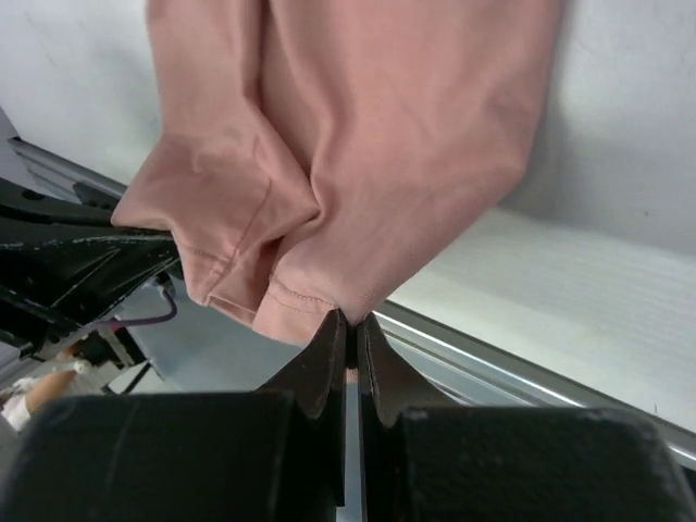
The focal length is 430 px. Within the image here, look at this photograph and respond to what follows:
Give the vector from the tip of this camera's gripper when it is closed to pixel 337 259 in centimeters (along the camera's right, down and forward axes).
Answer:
(-0.6, -2.1, 1.0)

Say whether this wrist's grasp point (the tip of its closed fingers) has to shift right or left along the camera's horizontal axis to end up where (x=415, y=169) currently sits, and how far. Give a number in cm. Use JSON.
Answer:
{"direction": "right", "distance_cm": 2.6}

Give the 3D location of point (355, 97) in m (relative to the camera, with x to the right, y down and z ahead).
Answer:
(-0.001, -0.072, 0.181)

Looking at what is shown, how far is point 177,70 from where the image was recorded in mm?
221

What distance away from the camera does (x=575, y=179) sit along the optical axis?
0.494 feet

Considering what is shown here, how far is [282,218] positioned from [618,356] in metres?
0.166

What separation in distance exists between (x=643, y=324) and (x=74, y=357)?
57.98 inches

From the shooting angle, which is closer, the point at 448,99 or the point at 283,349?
the point at 448,99

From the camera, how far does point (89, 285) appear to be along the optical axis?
0.239m

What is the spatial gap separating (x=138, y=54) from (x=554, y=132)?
26.7 centimetres

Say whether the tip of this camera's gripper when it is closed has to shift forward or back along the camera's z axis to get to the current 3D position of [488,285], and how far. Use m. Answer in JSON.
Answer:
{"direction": "forward", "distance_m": 0.055}

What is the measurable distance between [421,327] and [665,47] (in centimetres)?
17.5

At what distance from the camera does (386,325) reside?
273mm

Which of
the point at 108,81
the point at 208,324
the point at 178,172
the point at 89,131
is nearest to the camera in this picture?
the point at 178,172

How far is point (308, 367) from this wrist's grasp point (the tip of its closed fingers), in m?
0.056

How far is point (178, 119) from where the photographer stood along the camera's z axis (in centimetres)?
23.5

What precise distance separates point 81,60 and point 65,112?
0.111m

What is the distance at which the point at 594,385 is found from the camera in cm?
19.9

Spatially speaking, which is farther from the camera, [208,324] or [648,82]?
[208,324]

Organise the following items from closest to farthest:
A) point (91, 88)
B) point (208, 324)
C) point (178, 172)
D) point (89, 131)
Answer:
point (178, 172)
point (91, 88)
point (89, 131)
point (208, 324)

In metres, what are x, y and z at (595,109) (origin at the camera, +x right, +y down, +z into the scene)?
(0.076, -0.050, 0.134)

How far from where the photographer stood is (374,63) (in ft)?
0.551

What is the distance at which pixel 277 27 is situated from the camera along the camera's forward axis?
0.575 feet

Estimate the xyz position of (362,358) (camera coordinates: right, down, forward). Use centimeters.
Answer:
(0.1, 2.1, 10.2)

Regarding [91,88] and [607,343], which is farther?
[91,88]

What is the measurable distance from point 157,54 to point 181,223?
0.092m

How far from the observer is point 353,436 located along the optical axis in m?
0.419
